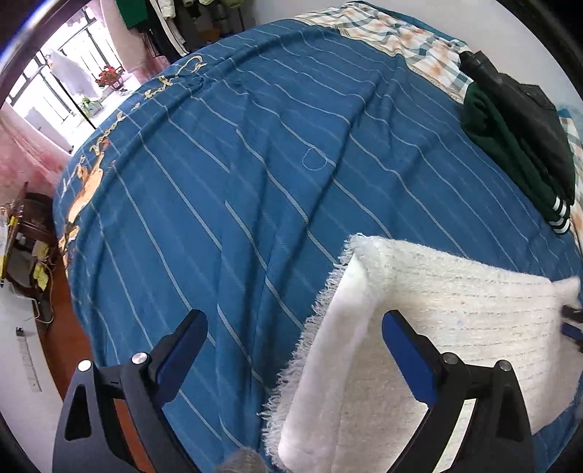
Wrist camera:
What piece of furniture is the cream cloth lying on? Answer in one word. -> Bed
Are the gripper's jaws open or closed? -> The gripper's jaws are open.
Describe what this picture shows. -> A gripper with black jaws is held over a bed with a blue cover marked by thin wavy light lines. A large cream cloth with a frayed edge lies near the jaws, and dark folded clothing sits towards the far right. Pink fabric and a bright window can be seen at the left.
So how far is the blue striped bedspread near (255, 181) from the spot at pixel (274, 129), in centimetres? Round it. Don't use digits. -> nine centimetres
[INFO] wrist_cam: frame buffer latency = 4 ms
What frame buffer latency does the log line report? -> The log line reports a frame buffer latency of 4 ms.
